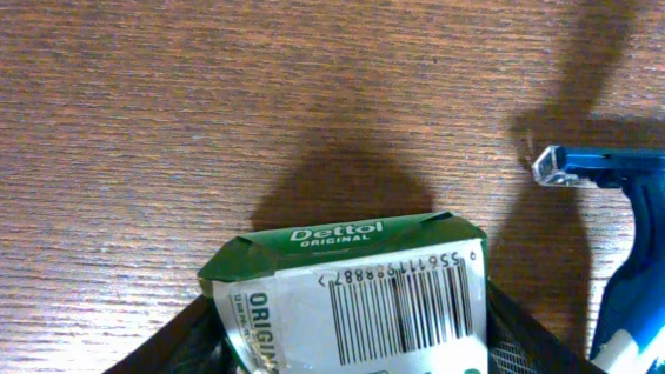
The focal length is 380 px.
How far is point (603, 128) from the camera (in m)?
0.096
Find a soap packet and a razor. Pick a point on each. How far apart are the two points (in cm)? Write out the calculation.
Soap packet: pixel (354, 293), depth ~ 7.0 cm
Razor: pixel (637, 180), depth ~ 8.1 cm
Offset across the image ~ 6.4 cm
Depth offset = 8.1 - 7.0 = 1.1 cm
Straight-line distance = sqrt(offset across the image**2 + depth offset**2) = sqrt(6.4**2 + 1.1**2) = 6.5 cm
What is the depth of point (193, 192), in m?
0.097
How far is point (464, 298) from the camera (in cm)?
7.0
